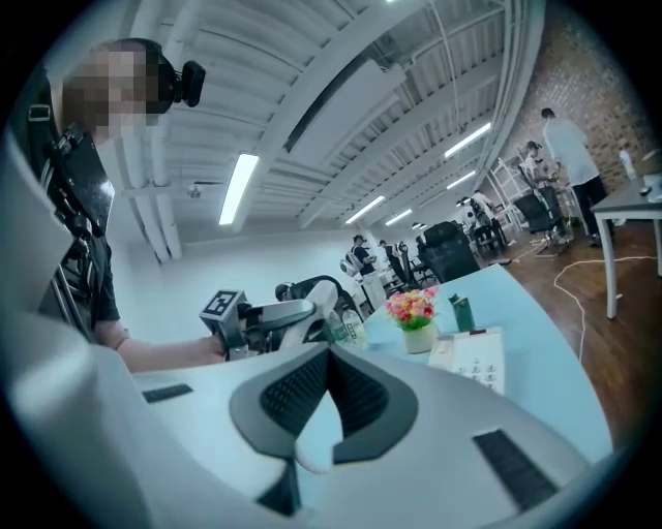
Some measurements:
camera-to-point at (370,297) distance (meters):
3.15
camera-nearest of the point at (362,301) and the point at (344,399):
point at (344,399)
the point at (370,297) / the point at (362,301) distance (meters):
0.70
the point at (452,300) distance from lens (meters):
0.37
